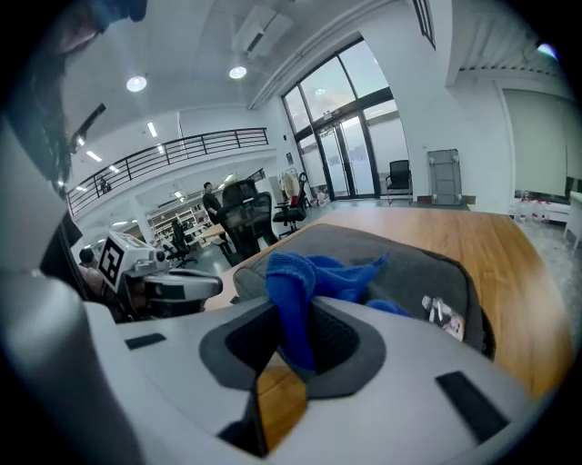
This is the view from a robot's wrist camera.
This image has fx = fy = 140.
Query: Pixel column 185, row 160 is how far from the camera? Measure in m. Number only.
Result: 3.54
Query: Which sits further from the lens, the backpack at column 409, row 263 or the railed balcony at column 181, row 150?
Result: railed balcony
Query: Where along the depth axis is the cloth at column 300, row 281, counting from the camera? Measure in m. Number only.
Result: 0.09
